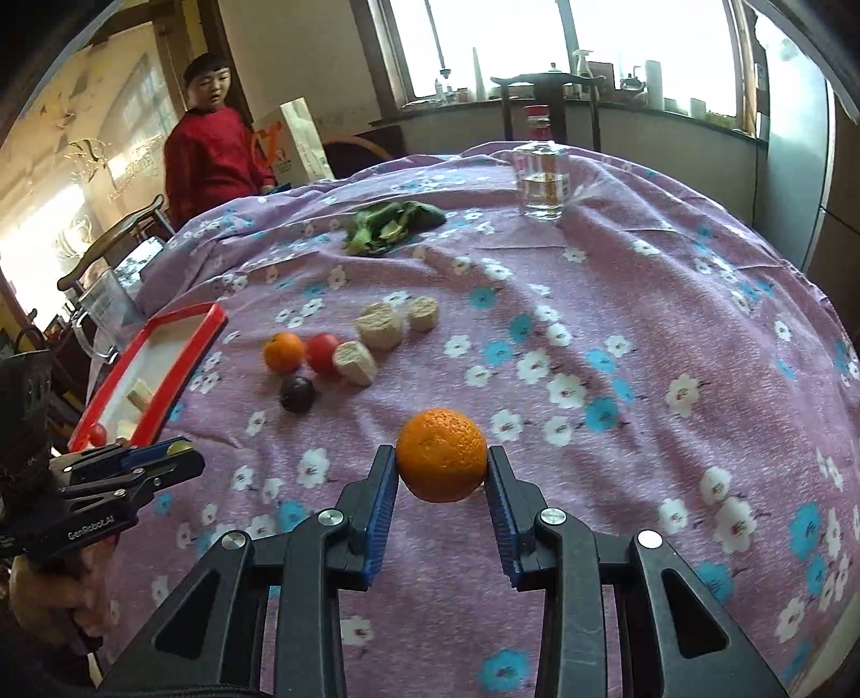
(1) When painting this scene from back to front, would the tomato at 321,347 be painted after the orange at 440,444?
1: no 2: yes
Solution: 1: no
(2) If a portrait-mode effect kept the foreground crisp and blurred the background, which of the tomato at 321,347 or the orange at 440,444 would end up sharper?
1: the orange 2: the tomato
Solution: 1: the orange
